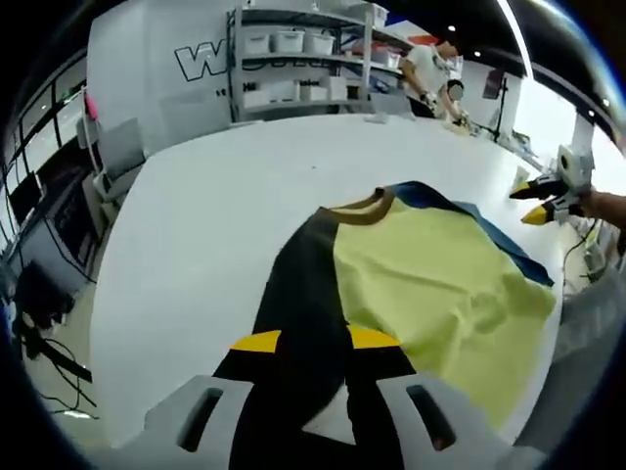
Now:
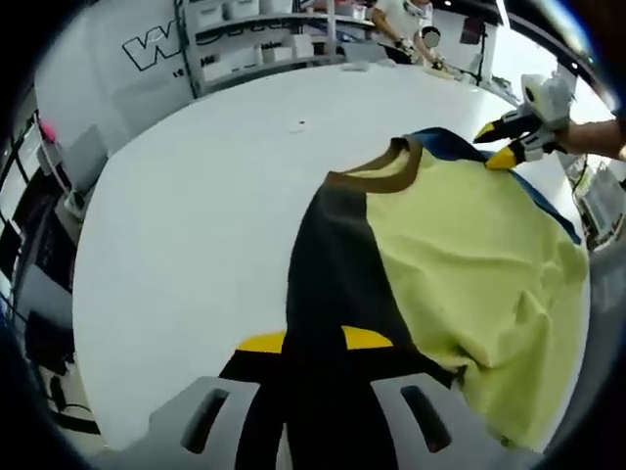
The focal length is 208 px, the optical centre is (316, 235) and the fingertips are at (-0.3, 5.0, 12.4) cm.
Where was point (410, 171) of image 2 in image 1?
[379, 213]
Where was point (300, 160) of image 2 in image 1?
[307, 194]
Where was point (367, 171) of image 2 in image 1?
[346, 209]
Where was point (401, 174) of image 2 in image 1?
[372, 214]
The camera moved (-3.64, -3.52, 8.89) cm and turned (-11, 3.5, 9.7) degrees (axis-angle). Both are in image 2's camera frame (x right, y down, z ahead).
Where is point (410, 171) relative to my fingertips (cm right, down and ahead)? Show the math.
Same point in image 1: (379, 213)
Lens distortion: too large to triangulate
Depth by eye ≈ 20.6 cm
Right of the camera ≈ 10.3 cm
Down from the camera ≈ -7.0 cm
Offset = (right, down, depth) - fingertips = (10.3, -7.0, 20.6) - (-0.3, 5.0, 12.4) = (10.6, -12.0, 8.2) cm
Would closing now pinch that exact spot? no
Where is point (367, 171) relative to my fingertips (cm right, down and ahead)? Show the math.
Same point in image 1: (346, 209)
Lens distortion: small
Corrected for the turn = (346, 209) rotated by (11, -3.5, -9.7) degrees = (326, 164)
Shift in x = 326 - 367 = -41 px
Pixels from centre = 326 - 316 = 10 px
Depth = (focal length · move right - pixels from centre · move ahead) / shift = (208 · (-3.64) - 10 · 8.89) / (-41) = (-757.12 - 88.9) / (-41) = -846.02 / (-41) = 20.6 cm
Right of the camera ≈ 5.3 cm
Down from the camera ≈ -6.6 cm
Offset = (right, down, depth) - fingertips = (5.3, -6.6, 20.6) - (-0.3, 5.0, 12.4) = (5.6, -11.6, 8.2) cm
Would closing now pinch that exact spot? no
